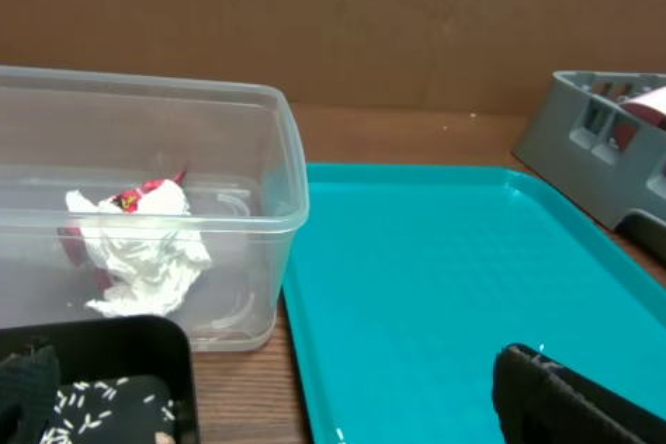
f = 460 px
camera to the teal tray located at (453,263) distance pls
a. 0.245 meters
b. 0.374 meters
Answer: b
Is the teal tray located at (453,263) left or right of the robot hand?
a. right
b. left
Answer: a
